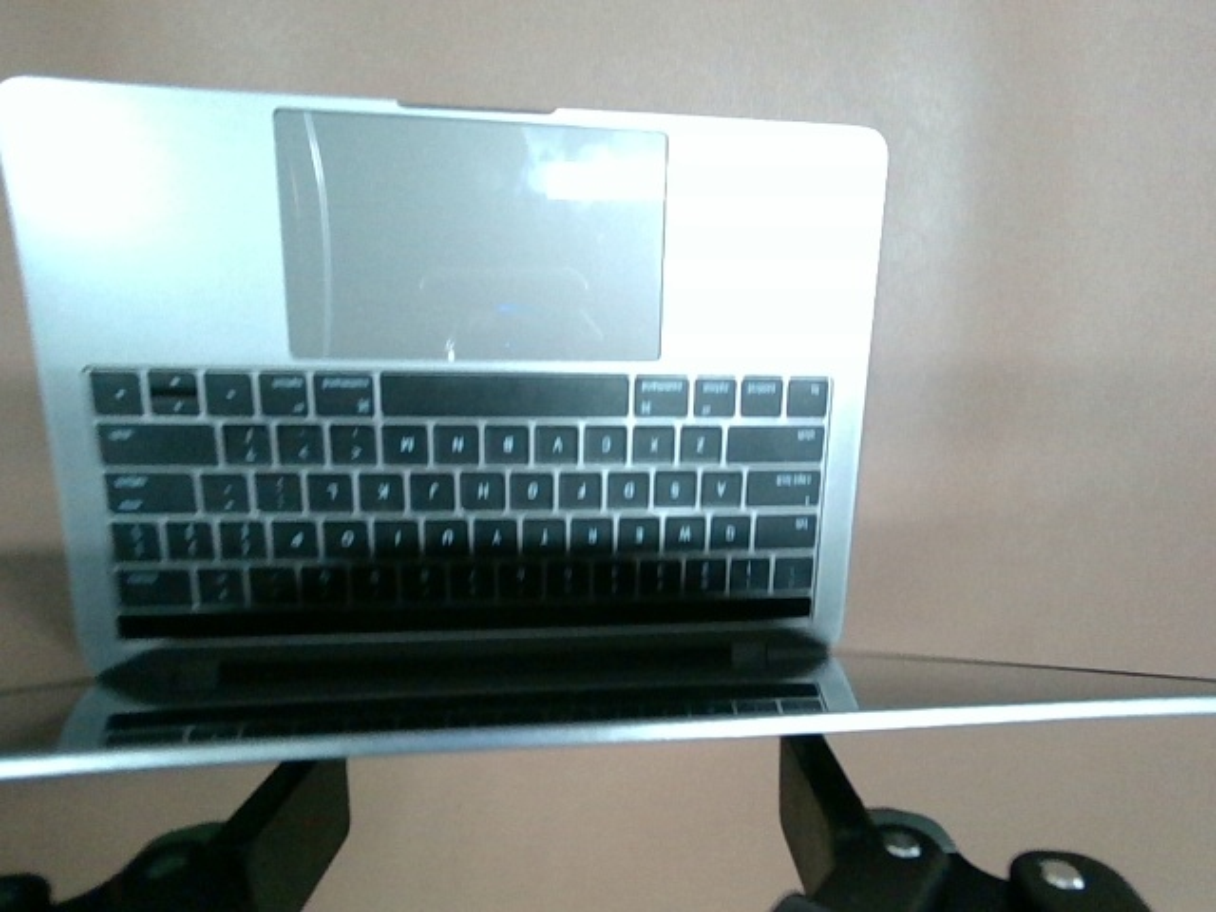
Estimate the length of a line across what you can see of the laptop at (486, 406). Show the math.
Real size ≈ 30.3 cm
Endpoints: (40, 380), (861, 429)
Size in the image = √((861 − 40)² + (429 − 380)²) = 822 px
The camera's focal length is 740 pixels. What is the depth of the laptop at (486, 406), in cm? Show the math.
Distance from the camera = focal length × real size / size in the image = 740 × 30.3 / 822 = 27.3 cm
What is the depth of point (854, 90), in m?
0.274
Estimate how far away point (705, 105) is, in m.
0.268
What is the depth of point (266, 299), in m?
0.256
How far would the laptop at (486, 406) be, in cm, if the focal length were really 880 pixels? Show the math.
Distance from the camera = focal length × real size / size in the image = 880 × 30.3 / 822 = 32.4 cm
